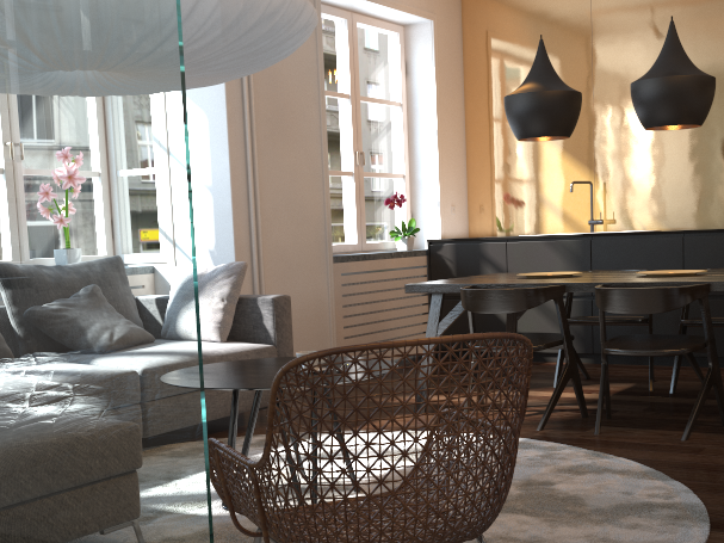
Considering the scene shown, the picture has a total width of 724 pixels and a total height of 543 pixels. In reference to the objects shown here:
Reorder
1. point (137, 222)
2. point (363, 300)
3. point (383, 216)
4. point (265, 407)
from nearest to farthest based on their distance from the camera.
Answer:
point (137, 222)
point (265, 407)
point (363, 300)
point (383, 216)

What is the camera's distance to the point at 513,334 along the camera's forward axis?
2435 mm

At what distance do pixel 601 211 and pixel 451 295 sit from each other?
50.2 inches

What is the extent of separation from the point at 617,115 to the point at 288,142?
2.62 m

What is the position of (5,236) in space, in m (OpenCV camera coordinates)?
(-0.59, -0.06, 1.78)

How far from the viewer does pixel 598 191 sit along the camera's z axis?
7786mm

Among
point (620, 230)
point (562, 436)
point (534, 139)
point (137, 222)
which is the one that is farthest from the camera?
point (620, 230)

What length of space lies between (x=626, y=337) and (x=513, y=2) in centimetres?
388

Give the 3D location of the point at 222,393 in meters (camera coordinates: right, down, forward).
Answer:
(-0.67, 0.58, 5.04)

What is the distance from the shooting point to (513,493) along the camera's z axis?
3.68 metres

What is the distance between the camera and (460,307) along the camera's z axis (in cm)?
542

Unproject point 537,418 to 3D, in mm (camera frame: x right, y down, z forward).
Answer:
(875, 731, 5196)

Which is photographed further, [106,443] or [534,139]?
[534,139]

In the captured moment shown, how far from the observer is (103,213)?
1.65 meters

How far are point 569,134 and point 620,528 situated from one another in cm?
283

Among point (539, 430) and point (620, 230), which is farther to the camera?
point (620, 230)

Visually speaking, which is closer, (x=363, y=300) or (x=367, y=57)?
(x=363, y=300)

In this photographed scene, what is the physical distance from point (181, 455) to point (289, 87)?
5.09m

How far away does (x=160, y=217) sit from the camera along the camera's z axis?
1.59 metres

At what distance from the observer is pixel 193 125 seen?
20.2 feet

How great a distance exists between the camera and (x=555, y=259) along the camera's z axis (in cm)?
725

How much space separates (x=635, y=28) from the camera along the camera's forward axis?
758cm

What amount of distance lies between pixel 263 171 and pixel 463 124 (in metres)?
2.56
